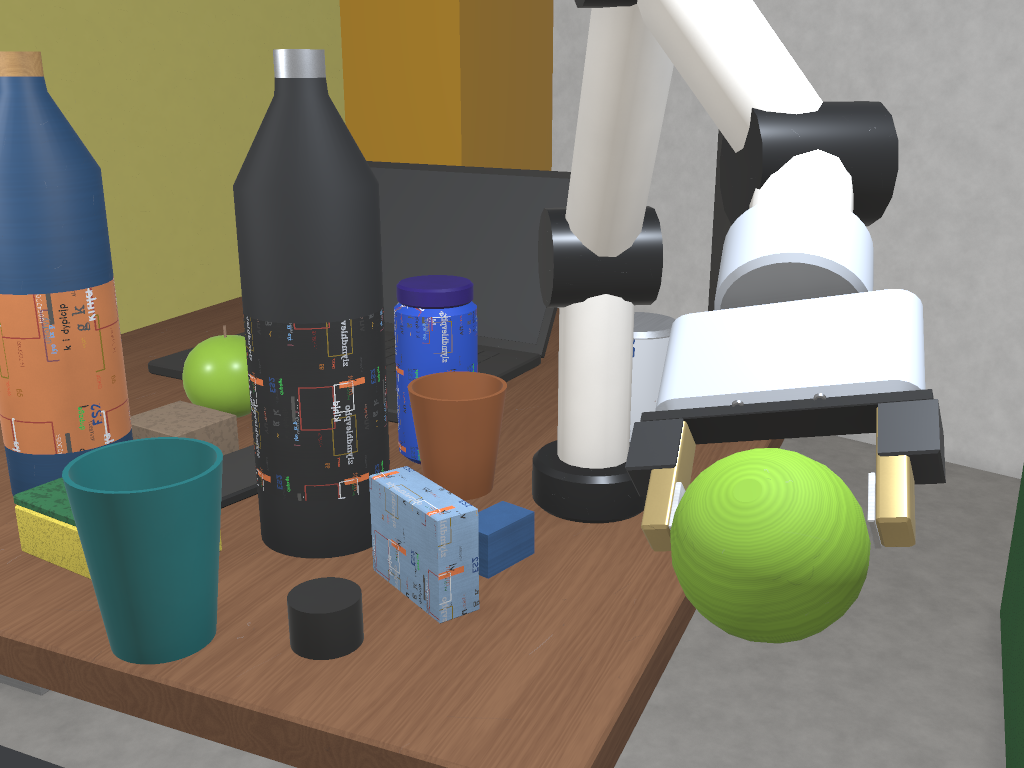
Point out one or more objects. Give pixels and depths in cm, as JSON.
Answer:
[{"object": "cup", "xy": [458, 429], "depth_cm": 71.6}]

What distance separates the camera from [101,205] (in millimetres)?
713

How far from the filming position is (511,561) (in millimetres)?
643

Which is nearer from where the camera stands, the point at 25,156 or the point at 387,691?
the point at 387,691

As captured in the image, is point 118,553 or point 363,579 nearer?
point 118,553

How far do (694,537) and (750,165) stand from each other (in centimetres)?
23.8

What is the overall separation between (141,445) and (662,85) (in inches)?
13.96

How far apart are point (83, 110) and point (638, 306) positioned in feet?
6.58

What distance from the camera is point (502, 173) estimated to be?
3.806 feet

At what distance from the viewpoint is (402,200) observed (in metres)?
1.21

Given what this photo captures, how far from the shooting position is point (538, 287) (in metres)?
1.10

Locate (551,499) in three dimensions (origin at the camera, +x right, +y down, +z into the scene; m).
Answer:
(0.027, 0.080, 0.708)

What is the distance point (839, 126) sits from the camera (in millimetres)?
517

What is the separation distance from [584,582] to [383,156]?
221.1 cm

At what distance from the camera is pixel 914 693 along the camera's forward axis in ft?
6.61

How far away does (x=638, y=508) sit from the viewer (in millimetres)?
709

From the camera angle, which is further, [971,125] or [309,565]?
[971,125]

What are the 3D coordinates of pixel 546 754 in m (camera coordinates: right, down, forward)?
(0.016, 0.170, 0.468)
